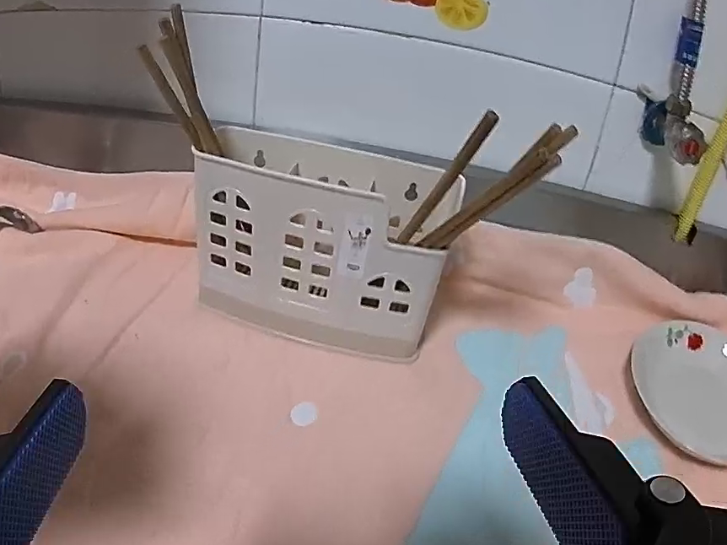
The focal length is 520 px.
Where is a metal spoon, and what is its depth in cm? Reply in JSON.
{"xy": [3, 214], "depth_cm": 46.2}
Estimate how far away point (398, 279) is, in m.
0.363
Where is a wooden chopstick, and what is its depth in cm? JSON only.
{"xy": [481, 130], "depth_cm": 25.7}
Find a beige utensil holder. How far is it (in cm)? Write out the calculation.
Location: (298, 222)
Edge pixels: (197, 219), (442, 269)
Apparent span = sqrt((442 - 197)^2 + (269 - 219)^2) = 250 px
Actual span: about 18.5 cm
Depth = focal length * actual span / apparent span = 520 * 18.5 / 250 = 38.5 cm
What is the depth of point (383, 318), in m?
0.383
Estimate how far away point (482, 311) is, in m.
0.458
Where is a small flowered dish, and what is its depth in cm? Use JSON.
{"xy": [702, 385], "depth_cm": 35.8}
